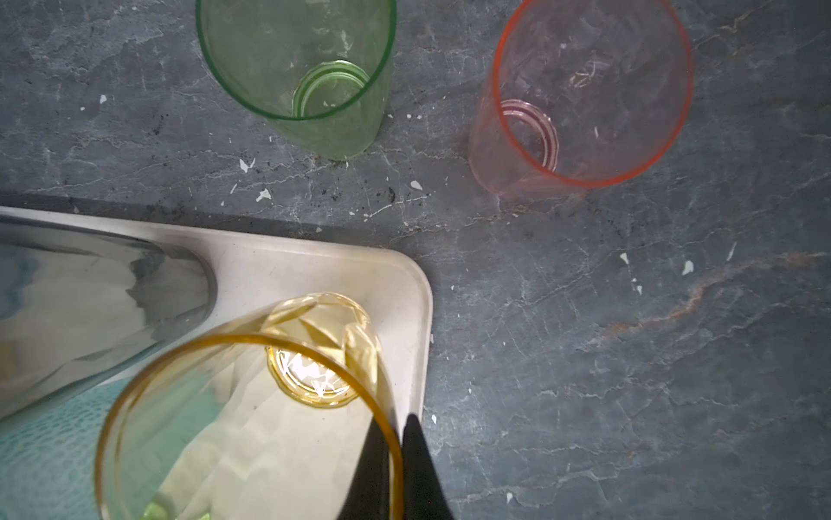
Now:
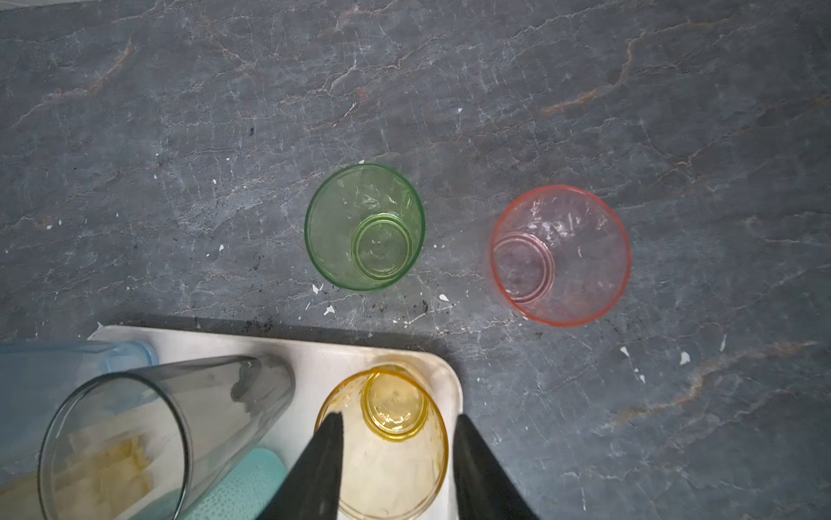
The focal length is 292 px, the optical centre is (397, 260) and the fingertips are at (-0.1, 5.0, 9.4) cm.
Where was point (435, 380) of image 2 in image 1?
[399, 288]
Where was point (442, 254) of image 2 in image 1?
[417, 128]
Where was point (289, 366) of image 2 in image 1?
[207, 265]
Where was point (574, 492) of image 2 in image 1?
[549, 412]
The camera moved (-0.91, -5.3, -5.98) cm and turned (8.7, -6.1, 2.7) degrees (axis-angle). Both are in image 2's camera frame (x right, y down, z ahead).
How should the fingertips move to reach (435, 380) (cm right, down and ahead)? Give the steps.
Match in image 1: (399, 288)
Lens distortion: small, but non-square pixels can throw off triangulation
Depth by eye ≈ 26.3 cm
Right of the camera ≈ 3.4 cm
Down from the camera ≈ 10.2 cm
Offset = (right, down, depth) - fingertips = (3.4, 10.2, 26.3) - (-0.1, 5.0, 9.4) = (3.5, 5.2, 16.9) cm
Between the fingers? no
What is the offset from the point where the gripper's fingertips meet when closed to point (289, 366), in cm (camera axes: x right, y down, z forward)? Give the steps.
Match in image 1: (207, 265)
Lens distortion: small, but non-square pixels can throw off triangulation
Depth by eye ≈ 27.7 cm
Right of the camera ≈ -10.2 cm
Down from the camera ≈ 9.4 cm
Offset = (right, down, depth) - fingertips = (-10.2, 9.4, 27.7) - (-0.1, 5.0, 9.4) = (-10.1, 4.4, 18.3) cm
Between the fingers? no
